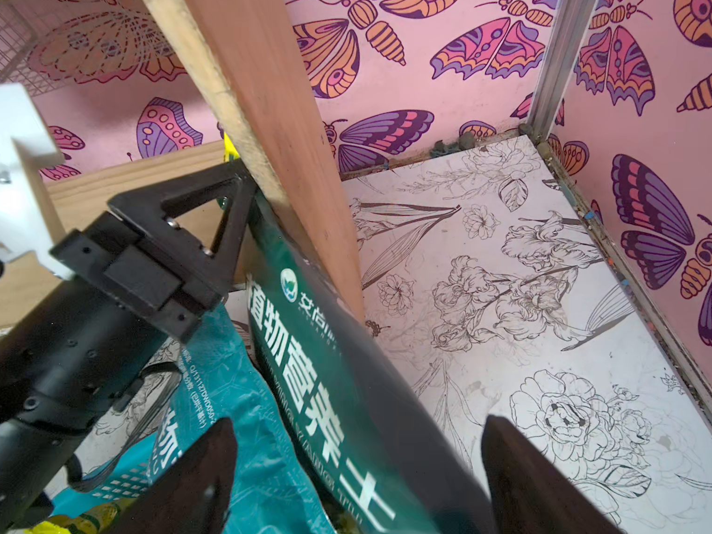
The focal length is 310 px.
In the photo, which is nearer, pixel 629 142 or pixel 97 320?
pixel 97 320

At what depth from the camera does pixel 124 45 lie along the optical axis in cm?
42.3

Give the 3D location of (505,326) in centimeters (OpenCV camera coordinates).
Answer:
(20.3, 7.4, 42.4)

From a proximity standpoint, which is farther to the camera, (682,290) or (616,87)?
(616,87)

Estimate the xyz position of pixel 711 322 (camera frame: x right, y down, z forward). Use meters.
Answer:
(0.416, 0.060, 0.361)

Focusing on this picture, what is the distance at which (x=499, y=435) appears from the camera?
8.9 cm

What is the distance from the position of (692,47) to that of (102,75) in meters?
0.726

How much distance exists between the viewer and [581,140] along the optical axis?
1.658 ft

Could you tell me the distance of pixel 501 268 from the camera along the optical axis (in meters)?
0.461

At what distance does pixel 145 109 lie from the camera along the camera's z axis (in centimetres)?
49.3

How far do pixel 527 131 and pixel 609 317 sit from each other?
35.6 centimetres

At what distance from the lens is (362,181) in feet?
1.974

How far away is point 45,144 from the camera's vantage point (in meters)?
0.160

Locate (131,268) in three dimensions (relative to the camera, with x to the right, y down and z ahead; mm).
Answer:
(-104, 0, 148)

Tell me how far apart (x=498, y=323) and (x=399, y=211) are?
23.5 cm

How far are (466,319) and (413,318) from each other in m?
0.073

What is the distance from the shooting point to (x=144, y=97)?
0.480 meters

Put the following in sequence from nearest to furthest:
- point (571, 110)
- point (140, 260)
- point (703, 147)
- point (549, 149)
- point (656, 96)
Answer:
point (140, 260)
point (703, 147)
point (656, 96)
point (571, 110)
point (549, 149)

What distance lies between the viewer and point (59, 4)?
382mm

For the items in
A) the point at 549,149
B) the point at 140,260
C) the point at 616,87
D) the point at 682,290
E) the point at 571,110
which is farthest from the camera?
the point at 549,149

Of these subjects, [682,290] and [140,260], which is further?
[682,290]

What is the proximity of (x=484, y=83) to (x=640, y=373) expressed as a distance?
0.456m

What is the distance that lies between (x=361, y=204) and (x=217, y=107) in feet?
1.441
